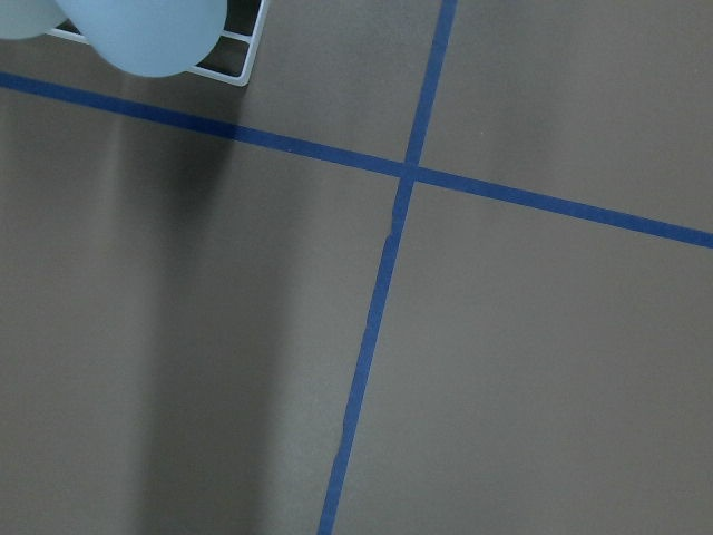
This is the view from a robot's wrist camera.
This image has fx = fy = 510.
Q: Checking: how far is the spot at pixel <313, 472> from my camera right now?
A: It's roughly 14.3 inches from the lens.
Q: Between the spot at pixel <157, 416> and the spot at pixel <265, 344>, what's the distance?
A: That's roughly 3.6 inches.
Q: I'd like to know the distance between the spot at pixel <313, 472> and the spot at pixel <156, 275>.
A: It comes to 6.9 inches.
Q: Tell me the distance from the camera to the spot at pixel <193, 156>.
A: I'd estimate 13.6 inches.
